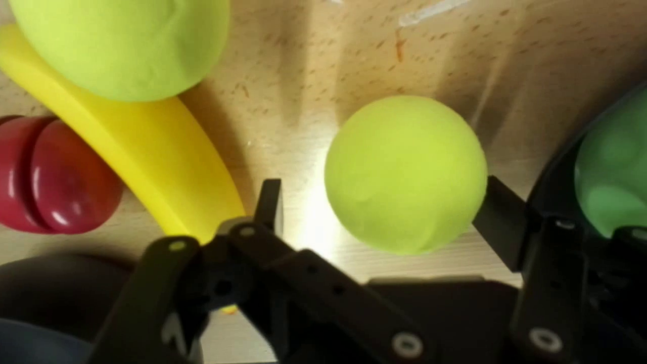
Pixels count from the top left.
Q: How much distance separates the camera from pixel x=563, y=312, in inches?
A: Roughly 3.0in.
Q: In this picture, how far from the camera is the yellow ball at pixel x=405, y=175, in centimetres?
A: Roughly 11.7cm.
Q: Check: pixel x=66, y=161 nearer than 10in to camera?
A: Yes.
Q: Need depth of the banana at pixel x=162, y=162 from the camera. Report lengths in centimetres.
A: Roughly 14.9cm.
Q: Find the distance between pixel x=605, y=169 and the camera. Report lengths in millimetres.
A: Roughly 148mm.
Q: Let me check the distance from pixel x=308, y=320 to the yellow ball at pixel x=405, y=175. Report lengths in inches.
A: Roughly 2.2in.
